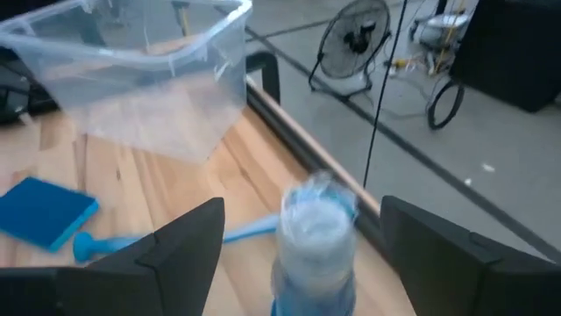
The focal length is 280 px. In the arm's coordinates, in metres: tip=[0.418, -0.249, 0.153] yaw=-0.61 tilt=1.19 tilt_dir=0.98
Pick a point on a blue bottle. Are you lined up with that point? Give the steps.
Blue bottle: pixel (316, 241)
Going straight down, the gripper lands at: (305, 207)
Gap right in the picture ~ 0.003 m
Gap up in the picture ~ -0.015 m
Picture right, in the arm's axes = (cos(yaw), sin(yaw)) = (cos(-0.61), sin(-0.61)) = (0.820, -0.573)
Picture up, in the arm's axes = (-sin(yaw), cos(yaw)) = (0.573, 0.820)
Move = gap right * picture right + gap up * picture up = 0.003 * (0.820, -0.573) + (-0.015) * (0.573, 0.820) = (-0.006, -0.014) m
Goal = tip + move = (0.418, -0.249) + (-0.006, -0.014) = (0.412, -0.263) m
Length of the move = sqrt((-0.006)**2 + (-0.014)**2) = 0.015 m
Lined up (within 0.02 m)? 0.015 < 0.02, so yes
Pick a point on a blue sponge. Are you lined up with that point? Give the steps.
Blue sponge: pixel (44, 211)
Going straight down, the gripper lands at: (305, 207)
Gap right in the picture ~ -0.267 m
Gap up in the picture ~ 0.115 m
Picture right, in the arm's axes = (cos(yaw), sin(yaw)) = (cos(-0.61), sin(-0.61)) = (0.820, -0.573)
Picture up, in the arm's axes = (-sin(yaw), cos(yaw)) = (0.573, 0.820)
Move = gap right * picture right + gap up * picture up = -0.267 * (0.820, -0.573) + 0.115 * (0.573, 0.820) = (-0.153, 0.247) m
Goal = tip + move = (0.418, -0.249) + (-0.153, 0.247) = (0.265, -0.002) m
Length of the move = sqrt((-0.153)**2 + 0.247**2) = 0.291 m
Lined up (within 0.02 m)? 0.291 >= 0.02, so no
